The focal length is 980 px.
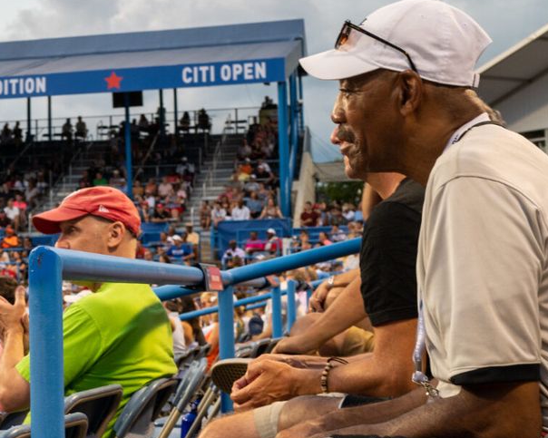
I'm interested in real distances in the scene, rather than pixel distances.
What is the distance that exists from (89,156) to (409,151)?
31290mm

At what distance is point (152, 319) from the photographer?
357cm

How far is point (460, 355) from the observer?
181 centimetres

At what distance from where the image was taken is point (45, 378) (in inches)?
64.4

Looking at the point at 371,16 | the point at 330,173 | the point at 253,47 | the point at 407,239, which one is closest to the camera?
the point at 371,16

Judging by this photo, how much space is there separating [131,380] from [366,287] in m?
1.19

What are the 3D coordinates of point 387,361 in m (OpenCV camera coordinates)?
(0.30, 0.38, 2.64)

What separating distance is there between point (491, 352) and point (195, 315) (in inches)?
227

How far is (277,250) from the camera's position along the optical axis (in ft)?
67.9

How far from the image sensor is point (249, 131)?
1269 inches

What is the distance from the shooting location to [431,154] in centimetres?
224

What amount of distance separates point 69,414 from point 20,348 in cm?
136

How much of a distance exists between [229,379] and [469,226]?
1267 mm

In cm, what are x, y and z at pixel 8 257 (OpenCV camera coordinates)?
(-625, 88, 2259)

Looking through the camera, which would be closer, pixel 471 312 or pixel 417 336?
pixel 471 312

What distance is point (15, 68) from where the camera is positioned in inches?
1197

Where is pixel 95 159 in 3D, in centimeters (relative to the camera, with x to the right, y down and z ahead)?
(-595, -201, 3247)

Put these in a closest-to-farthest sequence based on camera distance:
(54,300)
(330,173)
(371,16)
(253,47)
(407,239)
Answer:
(54,300)
(371,16)
(407,239)
(253,47)
(330,173)

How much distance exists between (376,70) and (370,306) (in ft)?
2.47

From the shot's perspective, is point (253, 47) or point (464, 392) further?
point (253, 47)

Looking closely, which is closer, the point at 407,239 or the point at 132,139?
the point at 407,239

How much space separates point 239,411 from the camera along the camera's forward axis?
2804mm

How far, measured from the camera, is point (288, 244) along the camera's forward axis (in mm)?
20554
